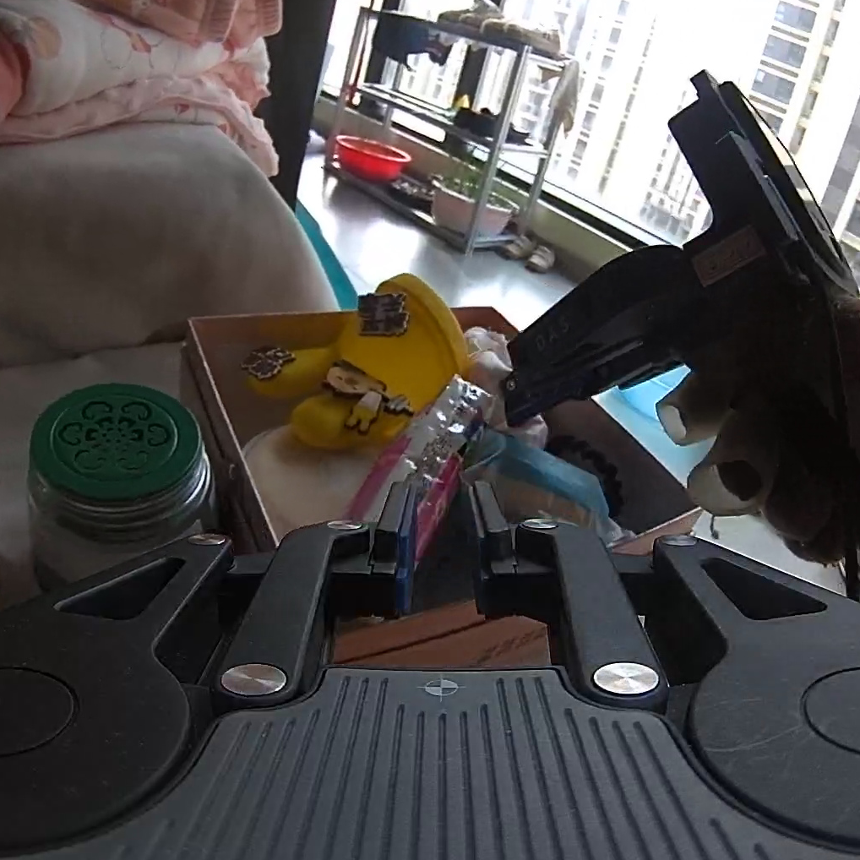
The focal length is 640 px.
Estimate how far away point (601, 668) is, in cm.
6.2
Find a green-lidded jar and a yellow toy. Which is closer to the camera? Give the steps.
Green-lidded jar: at (120, 473), depth: about 19.0 cm
Yellow toy: at (396, 351), depth: about 30.6 cm
Compare the depths: 19.0 < 30.6
Closer to the camera: green-lidded jar
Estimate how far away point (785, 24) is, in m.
1.70
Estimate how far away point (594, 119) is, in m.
2.27
